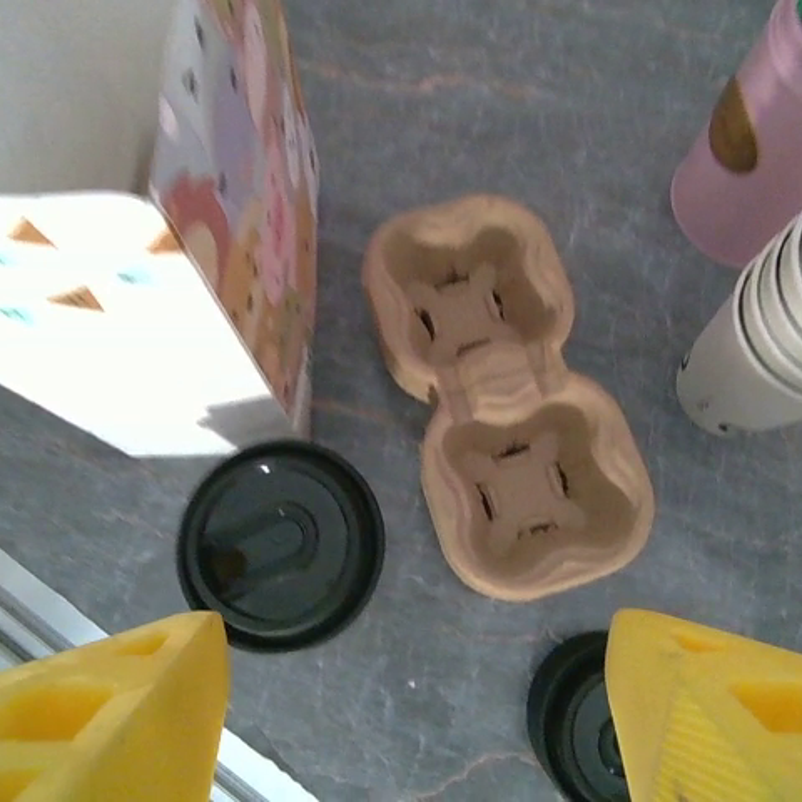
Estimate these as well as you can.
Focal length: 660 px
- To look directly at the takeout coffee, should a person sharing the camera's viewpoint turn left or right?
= left
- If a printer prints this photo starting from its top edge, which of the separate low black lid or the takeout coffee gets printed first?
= the takeout coffee
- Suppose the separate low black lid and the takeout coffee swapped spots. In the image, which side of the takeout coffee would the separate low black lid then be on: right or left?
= left
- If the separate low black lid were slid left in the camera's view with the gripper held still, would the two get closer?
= yes
